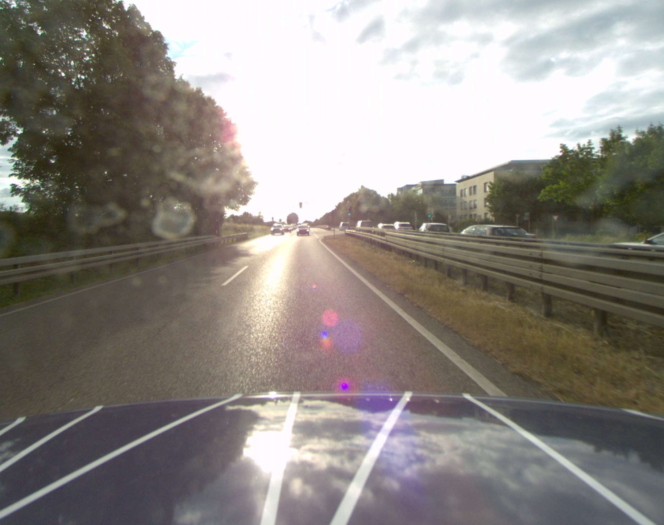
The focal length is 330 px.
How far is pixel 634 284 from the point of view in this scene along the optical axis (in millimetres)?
3919

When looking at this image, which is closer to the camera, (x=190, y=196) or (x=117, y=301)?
(x=117, y=301)

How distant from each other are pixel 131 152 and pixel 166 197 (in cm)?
852

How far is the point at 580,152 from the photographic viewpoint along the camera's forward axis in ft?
116

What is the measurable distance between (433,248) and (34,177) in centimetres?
1589

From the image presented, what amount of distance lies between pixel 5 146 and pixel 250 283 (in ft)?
47.7

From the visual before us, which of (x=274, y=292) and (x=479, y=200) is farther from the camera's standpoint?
(x=479, y=200)

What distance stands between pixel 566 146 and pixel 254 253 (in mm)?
36709

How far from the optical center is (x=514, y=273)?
6136mm

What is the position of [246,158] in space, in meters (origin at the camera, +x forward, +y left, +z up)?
(29.15, 8.12, 9.68)

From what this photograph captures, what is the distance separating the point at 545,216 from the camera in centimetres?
7502

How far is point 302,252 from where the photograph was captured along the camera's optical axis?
1848 cm

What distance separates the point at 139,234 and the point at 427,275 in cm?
1693

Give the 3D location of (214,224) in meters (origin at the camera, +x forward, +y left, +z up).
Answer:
(32.42, 12.18, 3.96)

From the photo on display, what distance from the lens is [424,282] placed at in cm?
948

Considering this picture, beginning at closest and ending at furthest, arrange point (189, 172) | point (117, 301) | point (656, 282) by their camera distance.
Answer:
point (656, 282), point (117, 301), point (189, 172)

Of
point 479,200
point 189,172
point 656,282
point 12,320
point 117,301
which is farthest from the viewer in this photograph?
point 479,200

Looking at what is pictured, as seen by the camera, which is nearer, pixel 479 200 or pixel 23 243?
pixel 23 243

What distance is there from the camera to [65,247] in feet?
43.0

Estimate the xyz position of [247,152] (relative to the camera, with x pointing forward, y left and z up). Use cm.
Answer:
(3432, 944, 1206)

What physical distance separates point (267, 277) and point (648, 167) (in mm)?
27723

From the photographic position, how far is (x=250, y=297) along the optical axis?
759 centimetres

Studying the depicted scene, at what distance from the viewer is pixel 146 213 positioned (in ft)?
68.7
